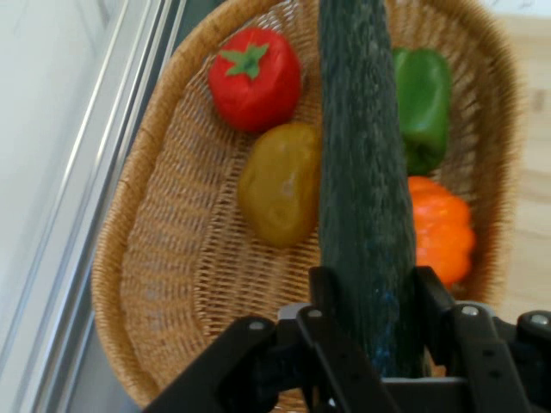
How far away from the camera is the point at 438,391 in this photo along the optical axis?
108 mm

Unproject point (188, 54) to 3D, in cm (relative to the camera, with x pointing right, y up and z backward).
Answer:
(-7.0, 12.2, -41.8)

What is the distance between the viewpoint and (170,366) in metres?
0.37

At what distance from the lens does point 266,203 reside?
0.37m

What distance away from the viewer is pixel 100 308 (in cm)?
34.4

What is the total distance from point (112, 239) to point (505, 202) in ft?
0.84

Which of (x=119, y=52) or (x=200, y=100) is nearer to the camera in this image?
(x=200, y=100)

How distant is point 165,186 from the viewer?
0.41 m

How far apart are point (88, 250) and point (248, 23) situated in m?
0.25

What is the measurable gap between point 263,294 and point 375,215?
23.5 cm

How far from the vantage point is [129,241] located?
1.254ft

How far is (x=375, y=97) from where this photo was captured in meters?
0.19

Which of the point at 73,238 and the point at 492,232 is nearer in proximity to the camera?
the point at 492,232

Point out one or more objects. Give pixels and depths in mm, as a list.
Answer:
- orange vegetable (441, 227): 309 mm
- red tomato (256, 77): 398 mm
- long dark green cucumber (362, 172): 177 mm
- brownish-yellow potato (280, 184): 370 mm
- wicker basket (164, 259): 407 mm
- green pepper (422, 95): 351 mm

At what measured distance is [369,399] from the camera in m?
0.10

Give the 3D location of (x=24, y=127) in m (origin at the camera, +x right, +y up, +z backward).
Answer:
(-0.238, 0.075, -0.498)

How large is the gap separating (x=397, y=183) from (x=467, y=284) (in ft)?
0.54

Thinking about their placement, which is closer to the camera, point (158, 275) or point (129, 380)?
point (129, 380)
